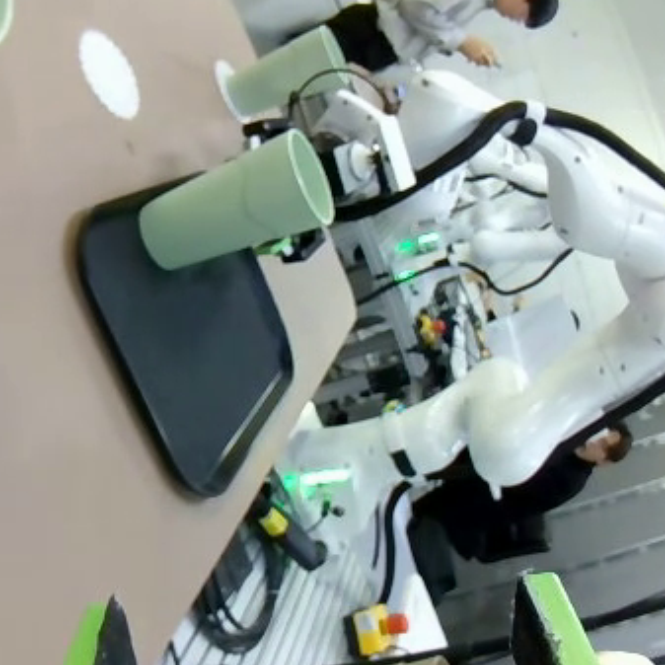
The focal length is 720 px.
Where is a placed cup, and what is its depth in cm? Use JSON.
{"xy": [265, 196], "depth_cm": 57.0}
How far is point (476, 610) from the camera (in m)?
3.968
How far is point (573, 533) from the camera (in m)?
4.225
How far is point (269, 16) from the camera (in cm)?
399.8
